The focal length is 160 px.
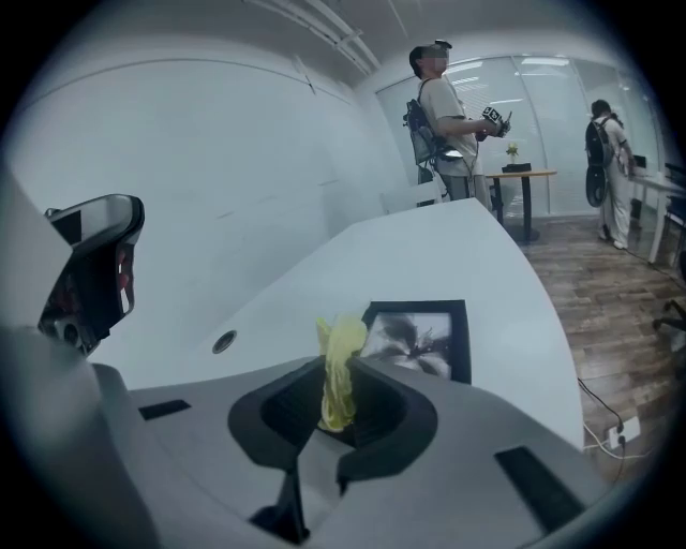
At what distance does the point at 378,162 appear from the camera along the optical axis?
185.5 cm

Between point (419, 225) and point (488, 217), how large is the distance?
0.190 meters

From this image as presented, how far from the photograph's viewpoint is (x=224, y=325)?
0.357 m

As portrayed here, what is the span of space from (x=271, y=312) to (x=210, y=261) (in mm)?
455

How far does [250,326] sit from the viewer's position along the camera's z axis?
307 mm

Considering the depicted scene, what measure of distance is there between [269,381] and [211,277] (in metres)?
0.673

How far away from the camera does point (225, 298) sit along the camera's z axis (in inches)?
23.04

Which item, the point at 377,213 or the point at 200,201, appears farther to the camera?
the point at 377,213

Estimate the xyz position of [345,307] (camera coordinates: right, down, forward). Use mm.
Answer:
(6, 49, 246)

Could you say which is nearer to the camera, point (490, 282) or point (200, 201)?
point (490, 282)

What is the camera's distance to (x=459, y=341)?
11.8 cm

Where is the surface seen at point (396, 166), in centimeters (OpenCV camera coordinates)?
(78.7, -157.3, 201.9)

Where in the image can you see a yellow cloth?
(343, 346)

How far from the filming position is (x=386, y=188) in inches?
76.88

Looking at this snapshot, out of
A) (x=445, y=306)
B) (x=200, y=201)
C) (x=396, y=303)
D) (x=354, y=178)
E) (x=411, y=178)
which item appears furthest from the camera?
(x=411, y=178)

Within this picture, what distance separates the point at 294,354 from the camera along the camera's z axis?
0.646 ft

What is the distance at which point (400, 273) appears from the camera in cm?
26.7

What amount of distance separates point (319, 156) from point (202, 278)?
3.627ft
